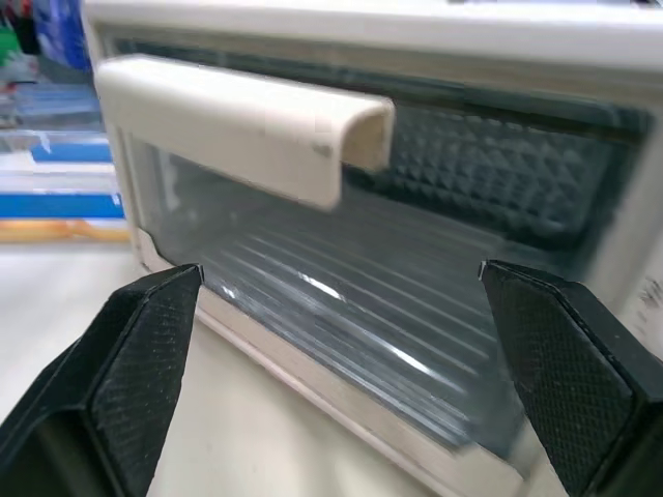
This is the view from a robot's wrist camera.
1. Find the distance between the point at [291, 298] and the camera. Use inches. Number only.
10.7
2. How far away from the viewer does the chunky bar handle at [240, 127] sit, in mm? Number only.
134
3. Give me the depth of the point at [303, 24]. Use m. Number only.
0.138
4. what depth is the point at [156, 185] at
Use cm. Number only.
27.1
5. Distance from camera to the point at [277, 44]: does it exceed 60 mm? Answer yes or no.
Yes
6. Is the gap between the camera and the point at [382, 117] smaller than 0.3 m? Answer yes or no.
Yes
